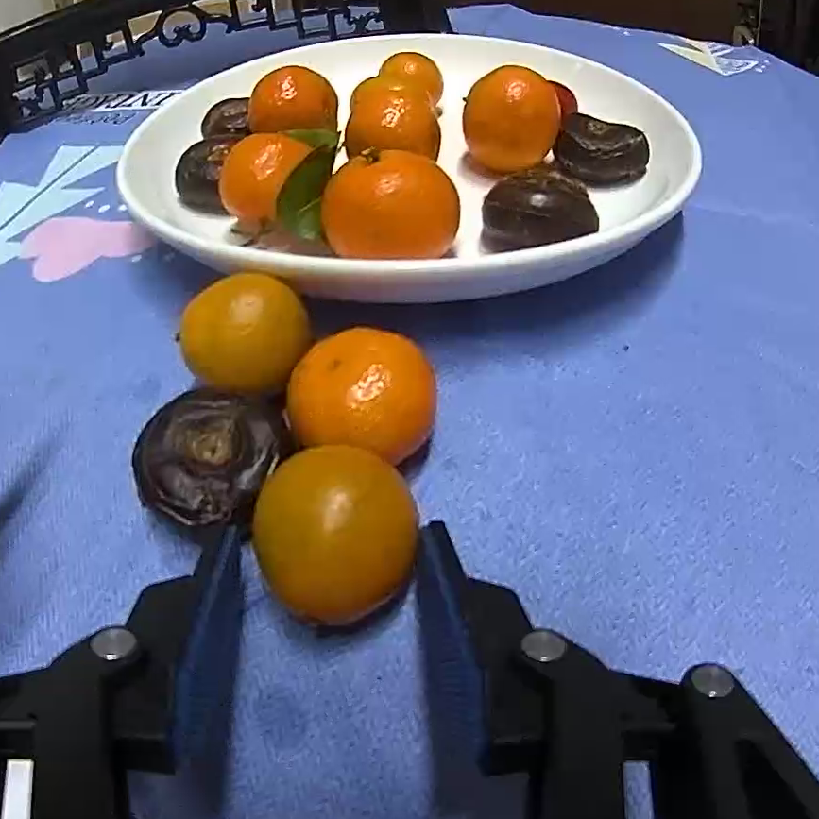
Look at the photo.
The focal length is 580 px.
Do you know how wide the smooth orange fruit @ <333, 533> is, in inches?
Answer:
1.4 inches.
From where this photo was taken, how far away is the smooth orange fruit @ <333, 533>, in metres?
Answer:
0.108 metres.
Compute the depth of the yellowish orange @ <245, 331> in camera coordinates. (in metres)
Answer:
0.151 metres.
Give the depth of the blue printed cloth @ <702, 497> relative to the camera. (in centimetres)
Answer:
12.9 centimetres.
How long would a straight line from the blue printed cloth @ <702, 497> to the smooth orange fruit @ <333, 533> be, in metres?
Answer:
0.101 metres.
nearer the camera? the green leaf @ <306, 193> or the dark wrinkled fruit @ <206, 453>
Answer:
The dark wrinkled fruit.
